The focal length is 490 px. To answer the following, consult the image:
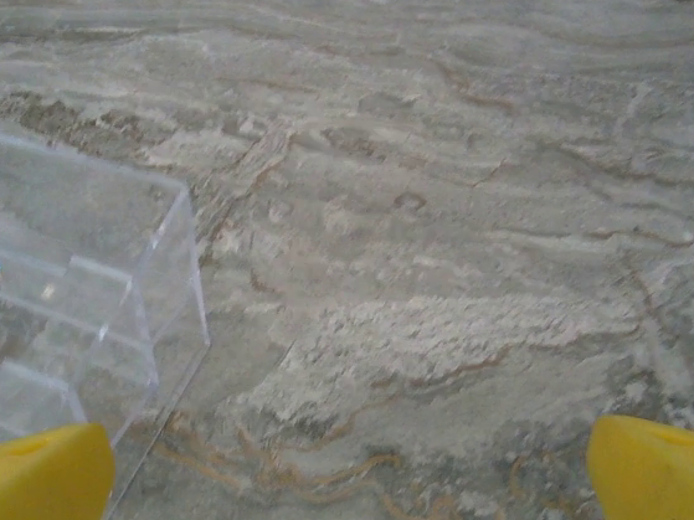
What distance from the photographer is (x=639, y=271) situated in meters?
0.20

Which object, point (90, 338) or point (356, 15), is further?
point (356, 15)

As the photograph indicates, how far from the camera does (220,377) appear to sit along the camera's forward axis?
7.10 inches

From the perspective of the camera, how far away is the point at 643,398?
0.17 m

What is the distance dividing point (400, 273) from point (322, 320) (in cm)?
4.0

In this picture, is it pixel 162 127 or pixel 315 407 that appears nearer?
pixel 315 407

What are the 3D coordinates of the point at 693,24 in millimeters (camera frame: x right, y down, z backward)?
(230, -157, -320)

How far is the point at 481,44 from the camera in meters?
0.31

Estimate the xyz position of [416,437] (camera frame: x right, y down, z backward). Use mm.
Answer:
(24, 61, -166)

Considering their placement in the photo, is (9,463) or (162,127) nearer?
(9,463)

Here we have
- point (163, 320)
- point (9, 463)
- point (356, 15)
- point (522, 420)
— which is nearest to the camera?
point (9, 463)

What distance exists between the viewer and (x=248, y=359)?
0.18 m

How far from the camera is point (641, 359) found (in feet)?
0.59

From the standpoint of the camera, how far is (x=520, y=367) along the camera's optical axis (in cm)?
18.0

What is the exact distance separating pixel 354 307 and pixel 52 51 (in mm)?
286

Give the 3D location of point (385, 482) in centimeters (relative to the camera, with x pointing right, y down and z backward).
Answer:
(1.3, 7.2, -15.7)

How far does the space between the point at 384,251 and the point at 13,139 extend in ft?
0.71

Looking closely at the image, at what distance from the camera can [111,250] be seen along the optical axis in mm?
219

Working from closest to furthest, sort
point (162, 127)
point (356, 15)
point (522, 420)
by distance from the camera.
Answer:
point (522, 420) < point (162, 127) < point (356, 15)

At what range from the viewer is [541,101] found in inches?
10.83

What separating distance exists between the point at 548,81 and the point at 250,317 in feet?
0.73

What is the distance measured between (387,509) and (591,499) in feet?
0.21

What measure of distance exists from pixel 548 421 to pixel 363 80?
8.47 inches
